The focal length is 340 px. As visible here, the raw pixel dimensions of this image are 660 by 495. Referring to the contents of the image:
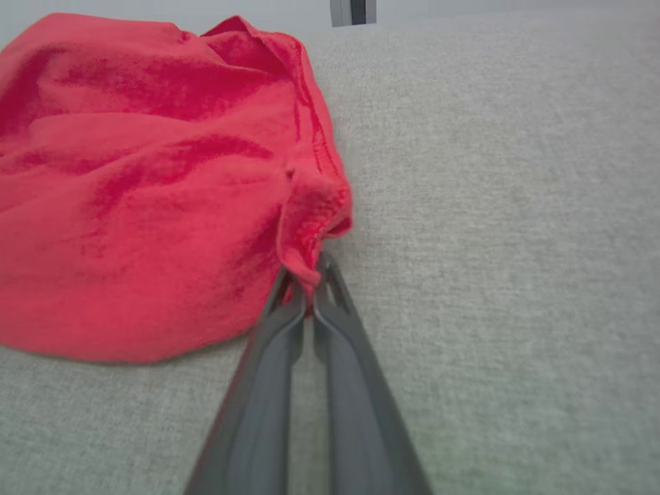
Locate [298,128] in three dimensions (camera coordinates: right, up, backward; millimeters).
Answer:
(-15, 57, -160)

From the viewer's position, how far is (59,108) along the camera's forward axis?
15.9 cm

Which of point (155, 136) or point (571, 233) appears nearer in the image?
point (571, 233)

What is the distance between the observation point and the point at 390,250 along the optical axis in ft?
0.39

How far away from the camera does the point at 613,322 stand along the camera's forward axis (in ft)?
0.32

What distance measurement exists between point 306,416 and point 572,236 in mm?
104

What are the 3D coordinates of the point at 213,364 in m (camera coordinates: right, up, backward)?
(-0.037, -0.037, -0.105)

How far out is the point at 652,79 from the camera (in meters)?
0.17

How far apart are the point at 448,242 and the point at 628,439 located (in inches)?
2.72

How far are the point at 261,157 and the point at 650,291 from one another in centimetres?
14.1

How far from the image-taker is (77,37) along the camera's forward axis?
6.32 inches

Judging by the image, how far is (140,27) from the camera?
183 millimetres

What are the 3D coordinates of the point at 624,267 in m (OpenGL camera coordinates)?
(0.093, -0.006, -0.107)

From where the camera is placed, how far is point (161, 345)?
10.4 centimetres

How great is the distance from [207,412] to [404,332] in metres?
0.06

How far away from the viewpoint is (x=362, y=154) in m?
0.15

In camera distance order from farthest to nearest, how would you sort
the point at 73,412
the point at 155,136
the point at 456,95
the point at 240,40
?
the point at 240,40, the point at 456,95, the point at 155,136, the point at 73,412

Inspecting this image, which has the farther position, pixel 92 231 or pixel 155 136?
pixel 155 136

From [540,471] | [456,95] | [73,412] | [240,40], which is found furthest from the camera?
[240,40]

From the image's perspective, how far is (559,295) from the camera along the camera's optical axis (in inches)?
4.10

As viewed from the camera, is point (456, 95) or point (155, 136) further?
point (456, 95)

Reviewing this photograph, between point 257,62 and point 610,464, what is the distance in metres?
0.23

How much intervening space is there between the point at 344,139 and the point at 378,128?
18mm
